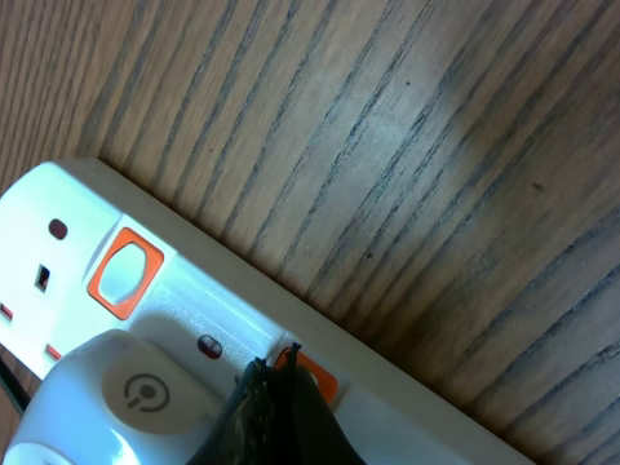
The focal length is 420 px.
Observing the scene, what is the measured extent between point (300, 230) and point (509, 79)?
6.0cm

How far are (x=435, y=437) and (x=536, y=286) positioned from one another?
41 mm

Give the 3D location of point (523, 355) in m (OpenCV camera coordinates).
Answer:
(0.051, 0.030, 0.104)

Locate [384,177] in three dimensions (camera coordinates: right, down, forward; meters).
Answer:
(0.018, -0.014, 0.105)

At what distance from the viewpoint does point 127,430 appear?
0.07m

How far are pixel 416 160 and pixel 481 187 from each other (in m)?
0.02

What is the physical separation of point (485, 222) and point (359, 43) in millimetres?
52

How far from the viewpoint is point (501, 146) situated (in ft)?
0.31

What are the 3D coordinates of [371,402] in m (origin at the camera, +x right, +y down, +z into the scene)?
(0.014, 0.039, 0.097)

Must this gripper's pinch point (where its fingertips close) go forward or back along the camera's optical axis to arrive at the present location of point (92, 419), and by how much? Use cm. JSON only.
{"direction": "back", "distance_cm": 1.9}

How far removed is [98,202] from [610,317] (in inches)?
5.05

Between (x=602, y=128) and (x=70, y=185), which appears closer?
(x=602, y=128)

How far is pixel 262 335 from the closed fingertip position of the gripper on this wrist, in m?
0.01

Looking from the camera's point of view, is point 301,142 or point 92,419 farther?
point 301,142

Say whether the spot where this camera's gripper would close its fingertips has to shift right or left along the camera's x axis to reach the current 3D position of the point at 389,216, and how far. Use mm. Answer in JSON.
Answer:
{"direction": "right", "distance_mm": 26}

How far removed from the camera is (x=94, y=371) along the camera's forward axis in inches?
3.24

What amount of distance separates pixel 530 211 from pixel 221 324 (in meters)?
0.08

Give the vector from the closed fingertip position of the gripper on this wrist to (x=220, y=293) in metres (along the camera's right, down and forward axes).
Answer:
(-0.017, -0.019, 0.010)

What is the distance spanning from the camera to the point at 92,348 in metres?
0.09

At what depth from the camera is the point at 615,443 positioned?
10.2 cm

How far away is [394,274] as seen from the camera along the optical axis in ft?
0.36

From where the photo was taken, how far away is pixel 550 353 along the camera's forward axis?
10.2 centimetres

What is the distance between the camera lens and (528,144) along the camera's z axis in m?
0.09

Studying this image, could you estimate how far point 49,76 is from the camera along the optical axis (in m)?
0.13
